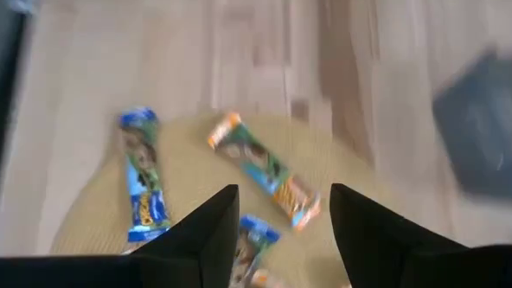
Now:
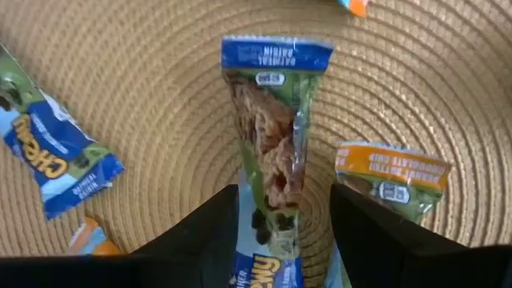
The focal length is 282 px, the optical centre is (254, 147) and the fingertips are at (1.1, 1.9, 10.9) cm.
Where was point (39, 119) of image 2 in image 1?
[155, 199]
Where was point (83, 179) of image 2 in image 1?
[153, 231]
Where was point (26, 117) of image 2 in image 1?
[149, 194]
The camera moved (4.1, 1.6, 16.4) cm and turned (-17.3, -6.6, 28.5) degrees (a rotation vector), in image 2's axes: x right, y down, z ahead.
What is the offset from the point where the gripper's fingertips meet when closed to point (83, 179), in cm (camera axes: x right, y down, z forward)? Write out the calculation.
Same point in image 1: (153, 231)
Lens distortion: small
Corrected for the turn = (153, 231) rotated by (17.3, 6.6, -28.5) degrees = (220, 172)
Shift in x = 220 - 83 = 137 px
Pixels from centre = 220 - 254 = -34 px
Depth = (focal length * move right - pixels from centre * move ahead) / shift = (282 * 4.1 - (-34) * 16.4) / 137 = (1156.2 - (-557.6)) / 137 = 1713.8 / 137 = 12.5 cm
Right of the camera = (x - centre x) * depth / focal length = (83 - 254) * 12.5 / 282 = -7.6 cm
Down from the camera = (y - centre y) * depth / focal length = (179 - 147) * 12.5 / 282 = 1.4 cm
Offset = (right, down, depth) - fingertips = (-7.6, 1.4, 12.5) - (1.1, 1.9, 10.9) = (-8.7, -0.5, 1.6) cm
Would the fingertips close on that exact spot? no
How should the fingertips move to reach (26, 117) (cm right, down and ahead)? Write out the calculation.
Same point in image 1: (149, 194)
Lens distortion: small
Corrected for the turn = (149, 194) rotated by (17.3, 6.6, -28.5) degrees = (198, 146)
Shift in x = 198 - 26 = 172 px
Pixels from centre = 198 - 254 = -56 px
Depth = (focal length * move right - pixels from centre * move ahead) / shift = (282 * 4.1 - (-56) * 16.4) / 172 = (1156.2 - (-918.4)) / 172 = 2074.6 / 172 = 12.1 cm
Right of the camera = (x - centre x) * depth / focal length = (26 - 254) * 12.1 / 282 = -9.8 cm
Down from the camera = (y - centre y) * depth / focal length = (117 - 147) * 12.1 / 282 = -1.3 cm
Offset = (right, down, depth) - fingertips = (-9.8, -1.3, 12.1) - (1.1, 1.9, 10.9) = (-10.9, -3.2, 1.2) cm
Would the fingertips close on that exact spot? no
